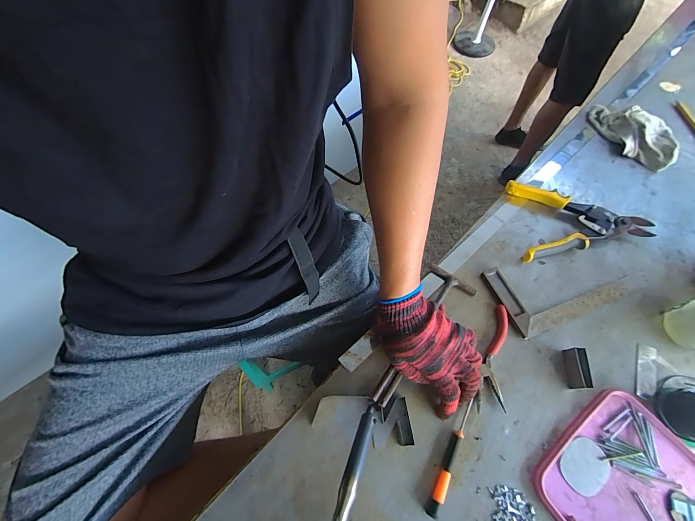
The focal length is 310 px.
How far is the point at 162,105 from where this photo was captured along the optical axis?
186 mm

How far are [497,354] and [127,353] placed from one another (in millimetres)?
496

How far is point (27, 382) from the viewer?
113.5 cm

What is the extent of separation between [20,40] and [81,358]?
0.39 m

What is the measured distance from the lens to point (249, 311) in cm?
40.9

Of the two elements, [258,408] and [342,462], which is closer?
[342,462]

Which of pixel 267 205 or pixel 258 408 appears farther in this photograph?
pixel 258 408

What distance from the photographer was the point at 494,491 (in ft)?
1.20

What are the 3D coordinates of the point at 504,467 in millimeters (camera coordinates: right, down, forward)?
(192, 253, 377)

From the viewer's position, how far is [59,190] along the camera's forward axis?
203 millimetres

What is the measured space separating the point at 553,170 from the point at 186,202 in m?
1.23

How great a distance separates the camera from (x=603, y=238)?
0.52 m

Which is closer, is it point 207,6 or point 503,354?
point 207,6

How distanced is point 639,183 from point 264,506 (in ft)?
2.69

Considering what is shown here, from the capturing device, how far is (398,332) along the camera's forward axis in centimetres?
38.1

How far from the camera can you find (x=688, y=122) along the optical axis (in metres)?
0.65

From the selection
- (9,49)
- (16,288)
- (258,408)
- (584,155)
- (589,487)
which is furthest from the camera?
(16,288)

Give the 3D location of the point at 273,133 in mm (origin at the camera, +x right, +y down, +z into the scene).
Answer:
(-59, -102, 246)

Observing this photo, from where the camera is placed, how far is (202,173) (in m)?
0.24

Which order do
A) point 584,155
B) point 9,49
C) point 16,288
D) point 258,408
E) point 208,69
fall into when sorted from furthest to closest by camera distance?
1. point 16,288
2. point 258,408
3. point 584,155
4. point 208,69
5. point 9,49

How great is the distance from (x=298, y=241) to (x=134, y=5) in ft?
0.90

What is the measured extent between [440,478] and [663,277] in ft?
1.60

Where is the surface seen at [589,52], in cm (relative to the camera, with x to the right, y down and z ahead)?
(85.6, -73.7, 109.2)
